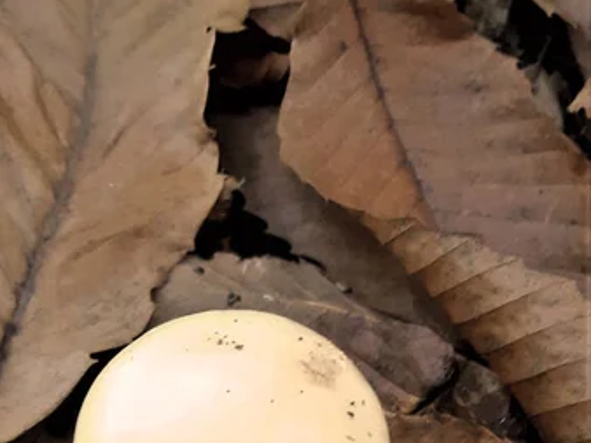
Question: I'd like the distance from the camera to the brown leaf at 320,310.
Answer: about 14 in

